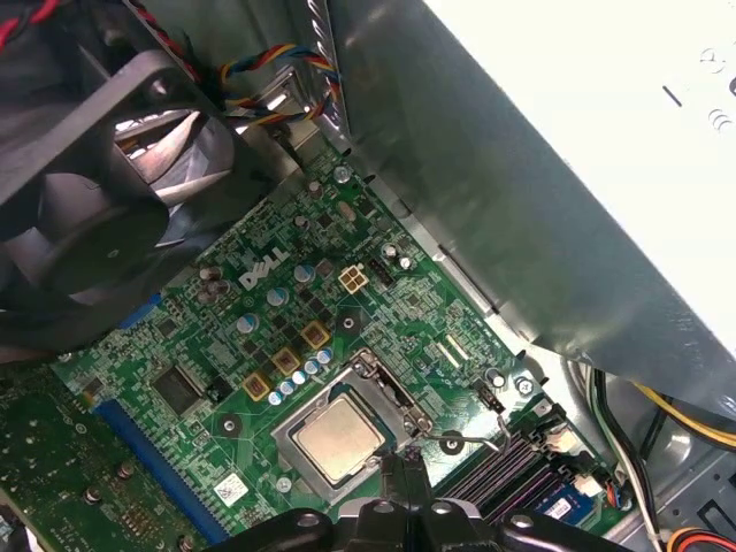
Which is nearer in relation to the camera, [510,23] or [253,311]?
[510,23]

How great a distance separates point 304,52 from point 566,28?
0.086 meters

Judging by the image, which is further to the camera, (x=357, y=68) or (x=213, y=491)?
(x=213, y=491)

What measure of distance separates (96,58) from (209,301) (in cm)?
15.0

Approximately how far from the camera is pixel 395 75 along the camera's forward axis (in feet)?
0.370

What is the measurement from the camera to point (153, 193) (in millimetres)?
120

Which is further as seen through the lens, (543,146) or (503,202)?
(503,202)

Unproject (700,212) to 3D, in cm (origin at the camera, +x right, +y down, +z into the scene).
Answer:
(5.6, -1.2, 7.5)

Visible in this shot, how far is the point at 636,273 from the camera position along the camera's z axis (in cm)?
8.2

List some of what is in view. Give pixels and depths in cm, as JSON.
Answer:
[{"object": "green board", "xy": [266, 335], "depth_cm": 21.8}, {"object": "cpu", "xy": [337, 442], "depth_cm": 21.2}]

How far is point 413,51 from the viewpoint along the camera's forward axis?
94 millimetres

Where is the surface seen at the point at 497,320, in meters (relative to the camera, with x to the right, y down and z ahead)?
(0.064, 0.019, 0.226)

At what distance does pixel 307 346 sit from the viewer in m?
0.216

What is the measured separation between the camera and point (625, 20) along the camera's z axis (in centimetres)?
7.6

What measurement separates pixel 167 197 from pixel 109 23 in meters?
0.074

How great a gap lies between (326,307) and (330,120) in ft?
0.304

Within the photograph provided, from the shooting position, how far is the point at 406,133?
0.140 m

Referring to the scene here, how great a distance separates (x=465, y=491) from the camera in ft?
0.702
